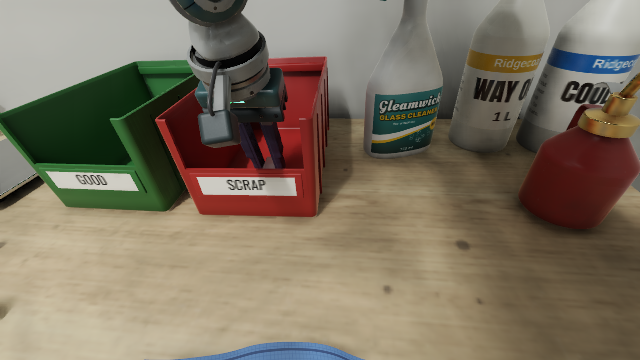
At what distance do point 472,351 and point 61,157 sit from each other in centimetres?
48.7

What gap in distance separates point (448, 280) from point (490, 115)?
249 mm

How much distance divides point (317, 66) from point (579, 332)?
419 mm

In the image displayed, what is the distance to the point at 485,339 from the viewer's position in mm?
208

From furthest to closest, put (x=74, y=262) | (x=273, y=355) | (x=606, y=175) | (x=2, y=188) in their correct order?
(x=2, y=188)
(x=74, y=262)
(x=606, y=175)
(x=273, y=355)

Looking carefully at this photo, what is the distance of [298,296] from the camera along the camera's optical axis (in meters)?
0.24

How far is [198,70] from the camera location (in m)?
0.23

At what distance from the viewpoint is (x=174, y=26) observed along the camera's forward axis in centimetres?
48.0

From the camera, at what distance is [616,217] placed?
300 millimetres

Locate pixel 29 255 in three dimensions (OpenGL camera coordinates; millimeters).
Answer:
(-310, -81, -296)

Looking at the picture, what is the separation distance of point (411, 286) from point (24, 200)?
50.3 centimetres

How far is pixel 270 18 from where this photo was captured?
0.46m

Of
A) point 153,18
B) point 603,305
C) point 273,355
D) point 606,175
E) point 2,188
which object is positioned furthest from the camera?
point 153,18

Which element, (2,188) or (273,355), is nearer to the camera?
(273,355)

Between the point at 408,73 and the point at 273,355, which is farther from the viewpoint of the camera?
the point at 408,73

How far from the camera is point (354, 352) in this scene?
20.5 centimetres

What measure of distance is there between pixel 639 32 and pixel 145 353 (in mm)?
567

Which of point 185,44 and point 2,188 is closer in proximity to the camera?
point 2,188

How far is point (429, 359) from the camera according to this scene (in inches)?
7.84

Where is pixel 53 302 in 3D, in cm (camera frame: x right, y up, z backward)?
(-24.0, -11.0, -25.0)

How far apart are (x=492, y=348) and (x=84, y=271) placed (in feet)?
1.21

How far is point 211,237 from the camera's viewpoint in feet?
1.00

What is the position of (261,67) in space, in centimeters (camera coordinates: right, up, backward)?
(-5.1, 9.7, -23.9)
